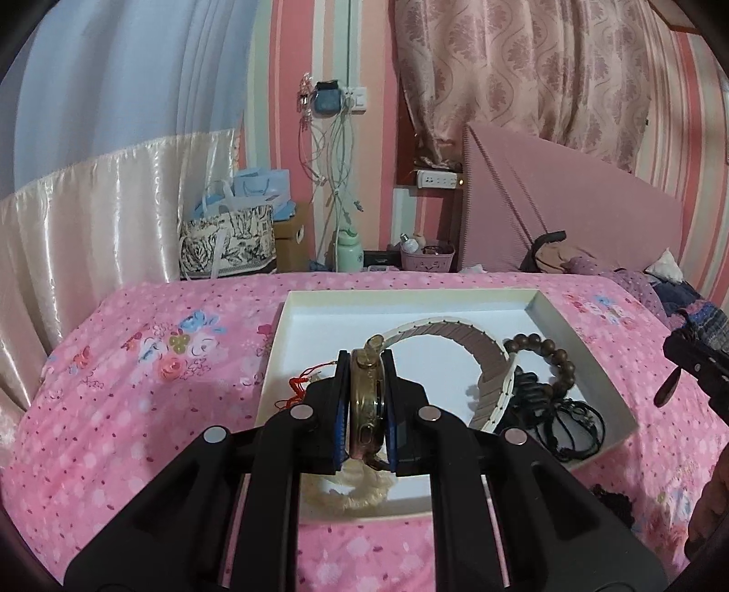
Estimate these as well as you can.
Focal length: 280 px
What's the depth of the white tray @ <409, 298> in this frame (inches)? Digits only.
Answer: 13.0
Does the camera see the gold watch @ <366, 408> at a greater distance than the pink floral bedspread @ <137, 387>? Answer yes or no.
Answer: no
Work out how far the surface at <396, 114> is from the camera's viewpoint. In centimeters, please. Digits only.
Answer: 82.8
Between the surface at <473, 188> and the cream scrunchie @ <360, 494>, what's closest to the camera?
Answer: cream scrunchie @ <360, 494>
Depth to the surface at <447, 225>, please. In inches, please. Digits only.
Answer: 41.3
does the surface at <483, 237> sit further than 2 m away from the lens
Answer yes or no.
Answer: no
